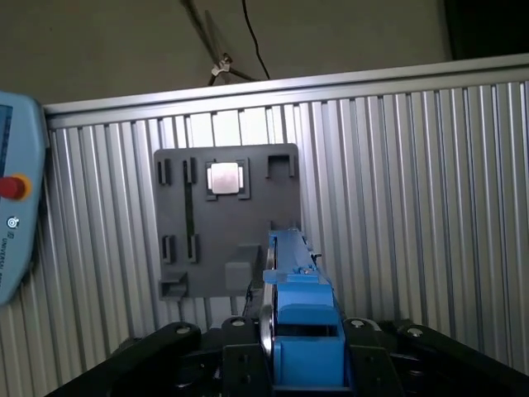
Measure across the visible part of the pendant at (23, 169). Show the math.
Physical span ≈ 24.8 cm
Edge pixels: (23, 95), (23, 276)
Span in pixels = 276 - 95 = 181 px
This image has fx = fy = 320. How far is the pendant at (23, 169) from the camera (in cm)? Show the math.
Distance = focal length · physical span / span in pixels = 320 · 24.8 / 181 = 43.8 cm
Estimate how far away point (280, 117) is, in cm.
46.2
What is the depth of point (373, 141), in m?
0.460
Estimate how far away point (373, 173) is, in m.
0.464
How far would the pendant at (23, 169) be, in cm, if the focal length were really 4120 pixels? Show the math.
Distance = focal length · physical span / span in pixels = 4120 · 24.8 / 181 = 564.5 cm
